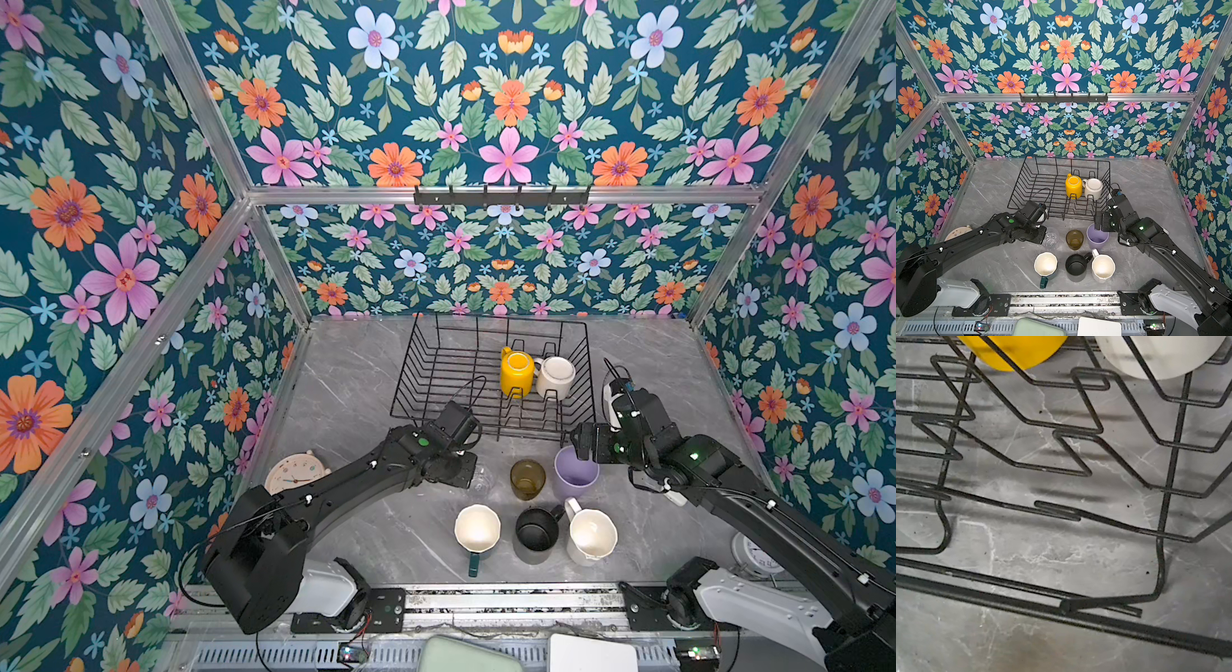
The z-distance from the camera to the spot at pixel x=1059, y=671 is 27 cm.
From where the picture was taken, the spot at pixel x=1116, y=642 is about 26 cm away.
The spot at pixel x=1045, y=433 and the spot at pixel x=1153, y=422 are 7 cm apart.
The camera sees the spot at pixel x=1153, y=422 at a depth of 29 cm.
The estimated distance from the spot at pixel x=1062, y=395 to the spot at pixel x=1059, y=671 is 17 cm.
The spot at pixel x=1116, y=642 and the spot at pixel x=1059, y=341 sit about 18 cm from each other.
